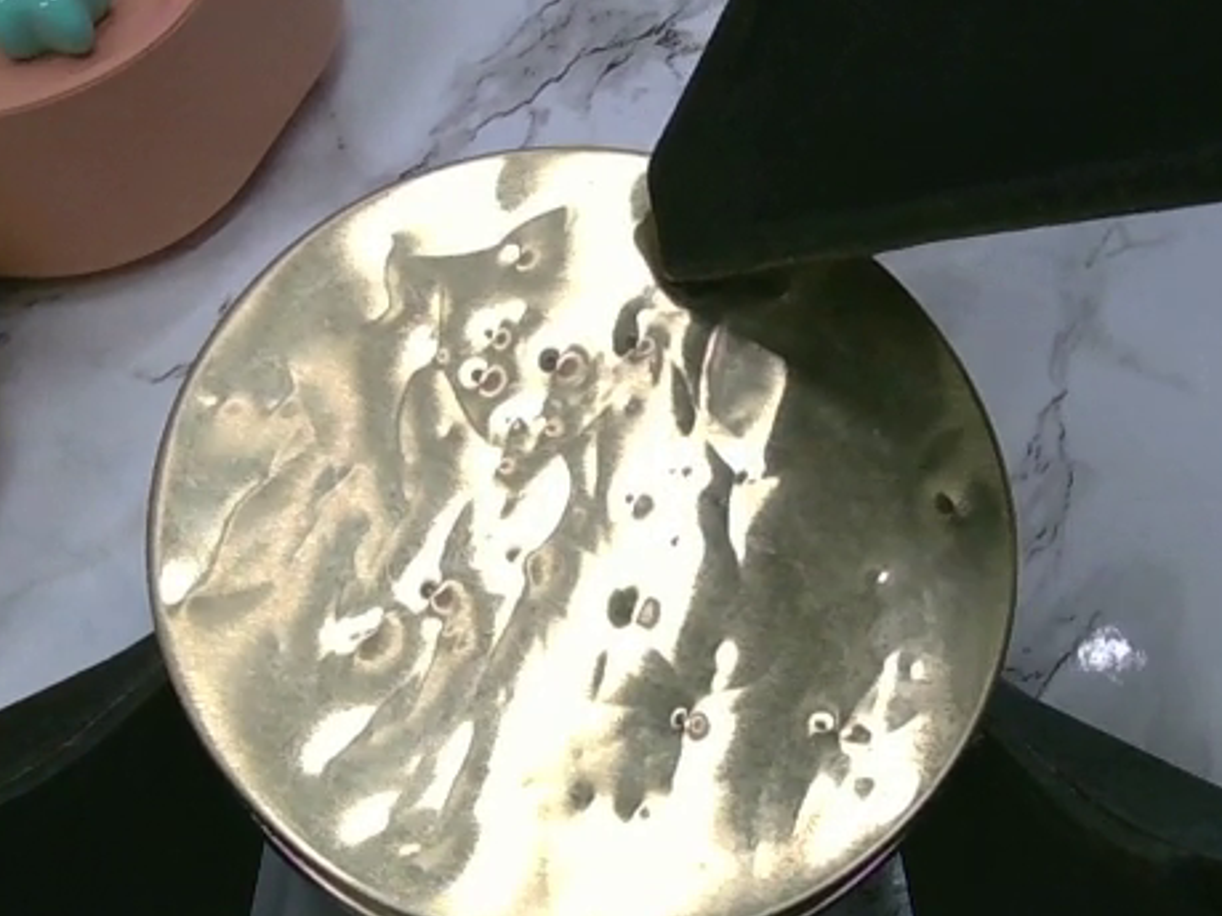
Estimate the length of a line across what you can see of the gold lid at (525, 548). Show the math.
Physical size ≈ 7.8 cm
Edges: (185, 392), (959, 748)
Size in the image = √((959 - 185)² + (748 - 392)²) = 852 px
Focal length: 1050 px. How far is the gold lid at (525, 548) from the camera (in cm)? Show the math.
Distance from the camera = focal length × physical size / size in the image = 1050 × 7.8 / 852 = 9.6 cm
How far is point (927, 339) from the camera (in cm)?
10.8
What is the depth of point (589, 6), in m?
0.215
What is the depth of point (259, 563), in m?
0.092
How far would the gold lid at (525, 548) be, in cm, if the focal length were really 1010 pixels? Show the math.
Distance from the camera = focal length × physical size / size in the image = 1010 × 7.8 / 852 = 9.2 cm
